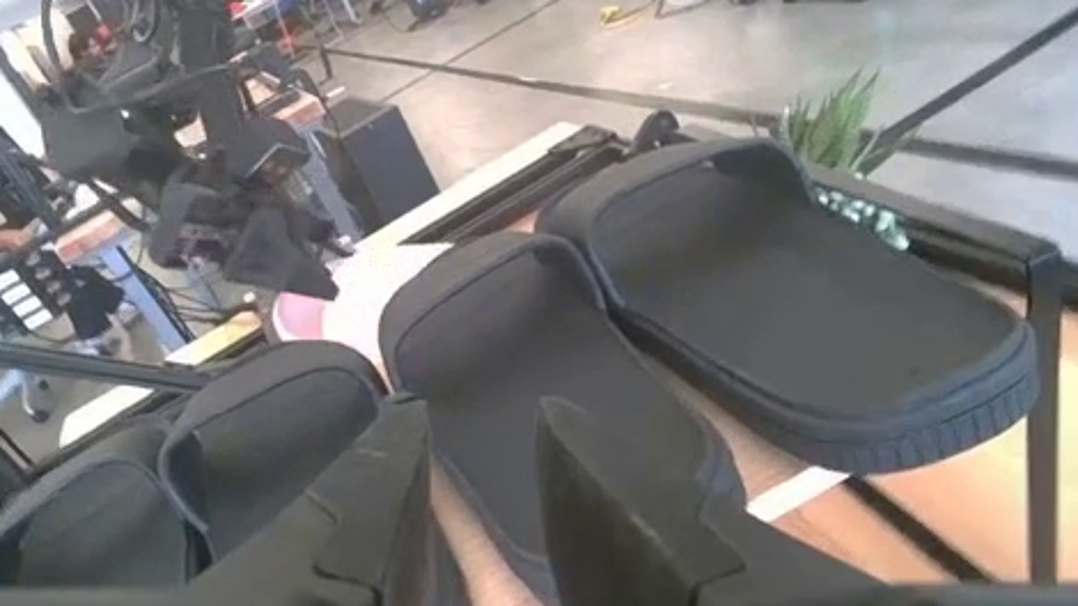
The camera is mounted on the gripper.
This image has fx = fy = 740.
viewer distance to the black slides:
26.3 cm
the black slides major axis length:
15.9 cm
